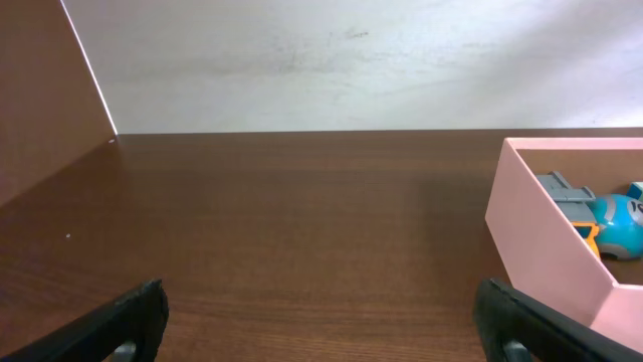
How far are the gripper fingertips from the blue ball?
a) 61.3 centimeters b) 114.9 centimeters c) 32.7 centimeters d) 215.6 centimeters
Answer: c
